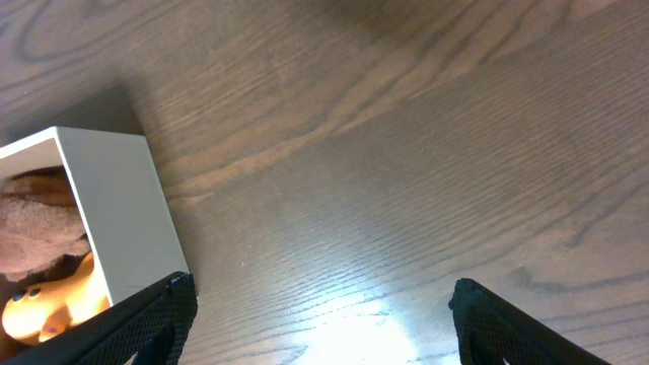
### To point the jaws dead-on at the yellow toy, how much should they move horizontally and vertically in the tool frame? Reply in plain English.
254 millimeters to the left and 164 millimeters down to line up with the yellow toy.

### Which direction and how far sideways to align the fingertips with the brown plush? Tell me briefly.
Something like 264 millimeters to the left.

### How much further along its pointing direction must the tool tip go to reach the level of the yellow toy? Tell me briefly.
Something like 155 millimeters.

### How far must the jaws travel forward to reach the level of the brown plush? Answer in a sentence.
I'd say 188 millimeters.

